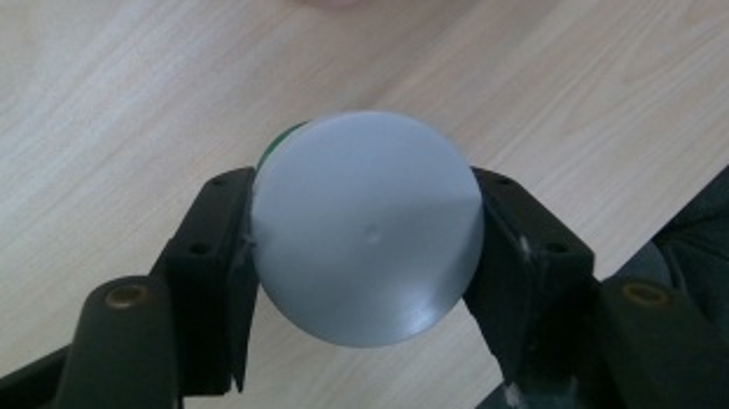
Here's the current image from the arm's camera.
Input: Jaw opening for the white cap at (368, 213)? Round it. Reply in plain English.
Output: Close to 4 cm.
